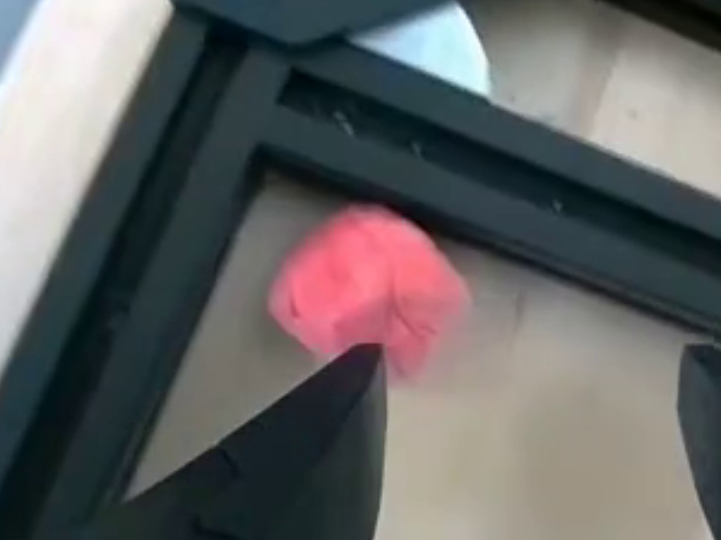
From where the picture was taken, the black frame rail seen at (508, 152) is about 12.2 centimeters away.
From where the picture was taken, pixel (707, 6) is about 13.3 centimeters away.
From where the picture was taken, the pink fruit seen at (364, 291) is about 11.7 centimeters away.
